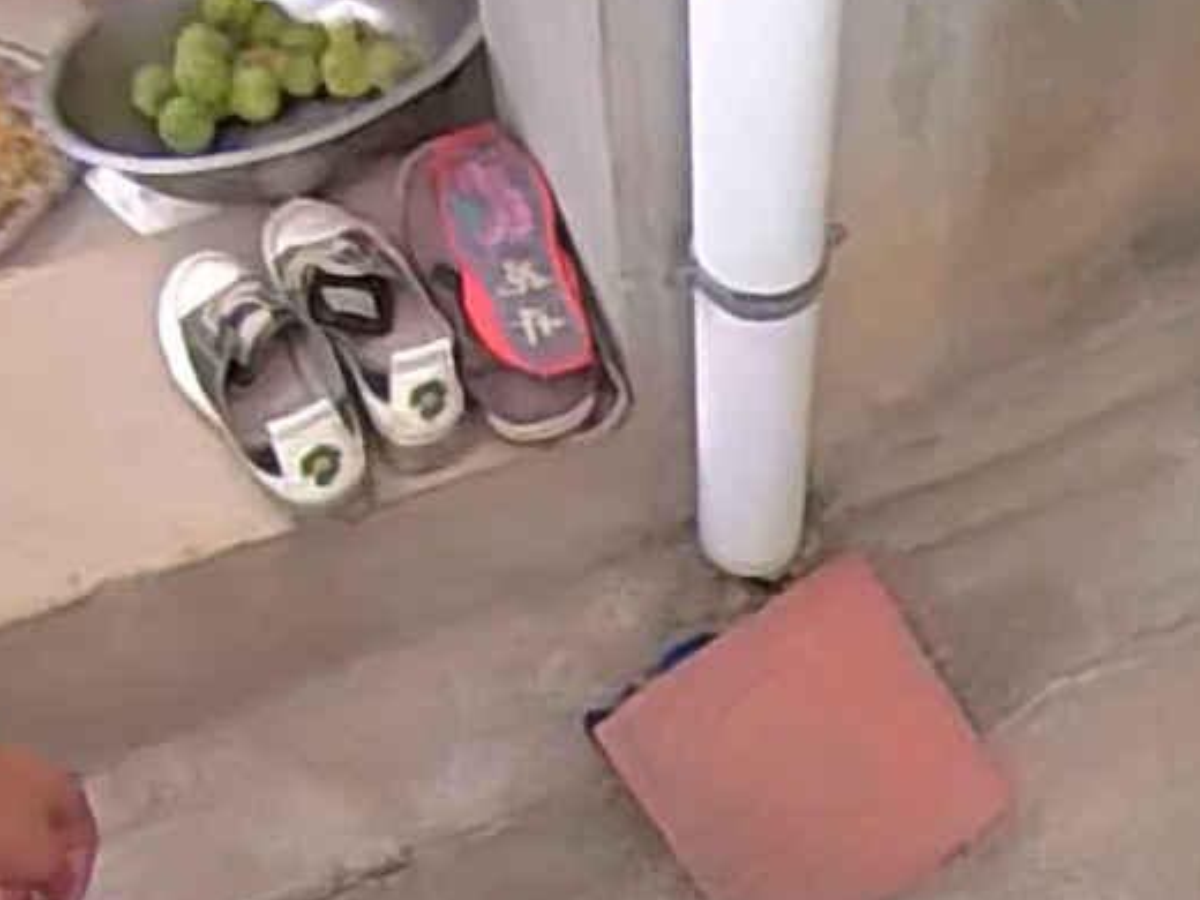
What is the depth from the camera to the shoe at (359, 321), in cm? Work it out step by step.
Edge pixels: (288, 200), (450, 438)
True span across the line of sight ~ 18.9 cm
Span in the image = sqrt((450 - 288)**2 + (438 - 200)**2) = 288 px
Focal length ~ 1790 px
Depth = focal length * true span / span in the image = 1790 * 18.9 / 288 = 117.5 cm
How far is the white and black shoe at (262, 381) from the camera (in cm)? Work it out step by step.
Edge pixels: (172, 267), (361, 492)
True span across the line of sight ~ 19.0 cm
Span in the image = sqrt((361 - 172)**2 + (492 - 267)**2) = 294 px
Depth = focal length * true span / span in the image = 1790 * 19.0 / 294 = 115.7 cm
